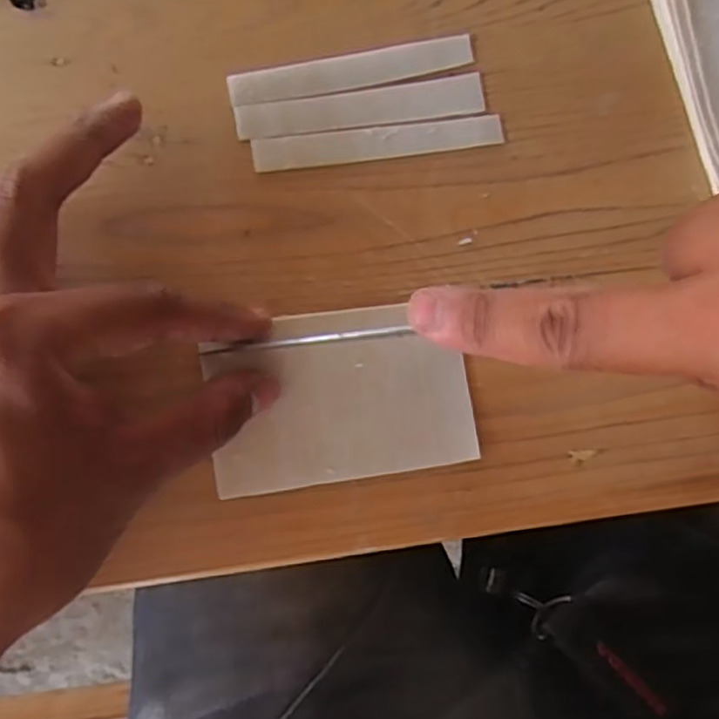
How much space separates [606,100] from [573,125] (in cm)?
1.8

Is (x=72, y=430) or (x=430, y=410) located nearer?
(x=72, y=430)

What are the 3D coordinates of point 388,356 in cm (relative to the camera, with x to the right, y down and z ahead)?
(1.1, -0.1, 25.9)

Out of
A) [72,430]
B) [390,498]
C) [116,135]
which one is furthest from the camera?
[390,498]

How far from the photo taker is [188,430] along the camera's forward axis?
0.730 feet

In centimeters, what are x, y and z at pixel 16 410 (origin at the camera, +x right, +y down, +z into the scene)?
(-9.3, 1.4, 18.3)

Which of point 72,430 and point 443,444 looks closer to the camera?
point 72,430

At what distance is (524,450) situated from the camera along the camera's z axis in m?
0.266

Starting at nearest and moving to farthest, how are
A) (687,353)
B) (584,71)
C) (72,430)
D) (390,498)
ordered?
1. (687,353)
2. (72,430)
3. (390,498)
4. (584,71)

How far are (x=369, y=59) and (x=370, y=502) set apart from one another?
17.3 cm

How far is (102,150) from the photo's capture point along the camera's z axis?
0.745 ft

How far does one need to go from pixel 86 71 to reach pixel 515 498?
233 millimetres

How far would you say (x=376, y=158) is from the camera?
0.882 ft

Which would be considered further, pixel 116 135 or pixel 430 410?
pixel 430 410

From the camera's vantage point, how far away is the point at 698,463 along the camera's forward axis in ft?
0.885

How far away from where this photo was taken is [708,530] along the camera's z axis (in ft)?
1.283

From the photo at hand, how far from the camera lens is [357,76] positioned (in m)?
0.270

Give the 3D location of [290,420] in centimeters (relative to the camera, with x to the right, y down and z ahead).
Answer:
(-2.6, 2.3, 25.5)

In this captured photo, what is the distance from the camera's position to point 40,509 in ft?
0.616

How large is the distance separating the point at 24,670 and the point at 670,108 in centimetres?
101.9

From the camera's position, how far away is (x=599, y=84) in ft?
0.928

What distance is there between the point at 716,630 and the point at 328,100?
1.076ft

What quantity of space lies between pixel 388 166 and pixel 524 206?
0.184 ft
